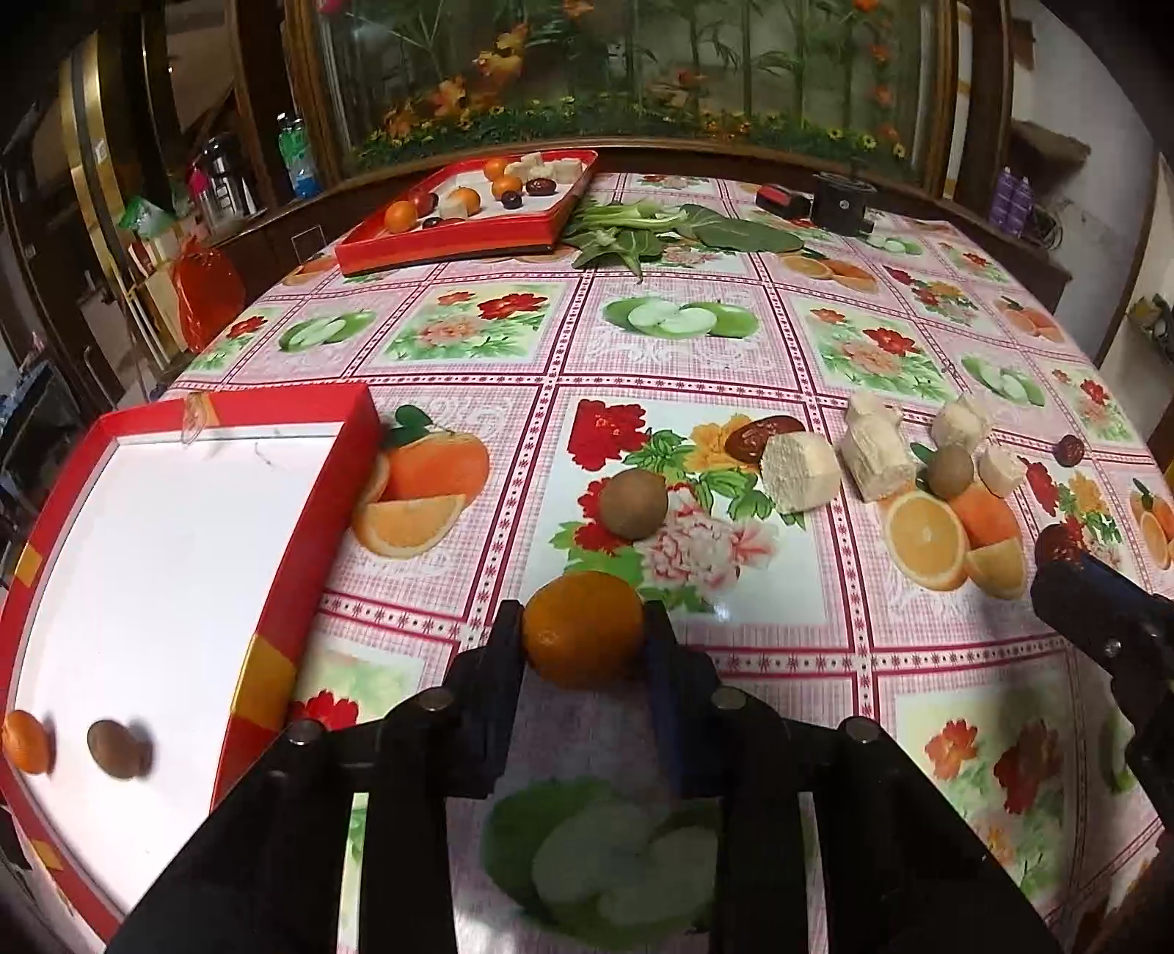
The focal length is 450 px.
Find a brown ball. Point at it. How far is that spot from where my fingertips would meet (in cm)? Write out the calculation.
Where the fingertips would meet: at (581, 615), depth ~ 13.1 cm
Brown ball: at (633, 501), depth ~ 12.9 cm
Ahead = object depth - fingertip depth = 12.9 - 13.1 = -0.2 cm
Right of the fingertips ~ 1.5 cm
Down from the fingertips ~ -3.4 cm
Distance = sqrt(ahead**2 + right**2 + down**2) = sqrt((-0.2)**2 + 1.5**2 + (-3.4)**2) = 3.7 cm
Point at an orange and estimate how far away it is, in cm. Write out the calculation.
Pixel: (585, 621)
Edge pixels: (522, 630), (643, 630)
Size in pixels = 643 - 522 = 121 px
True size ~ 2.9 cm
Depth = focal length * true size / size in pixels = 450 * 2.9 / 121 = 10.8 cm
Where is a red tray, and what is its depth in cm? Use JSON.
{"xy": [499, 230], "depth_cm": 27.0}
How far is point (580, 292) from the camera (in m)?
0.24
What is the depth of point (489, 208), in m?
0.36
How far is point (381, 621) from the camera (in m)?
0.12
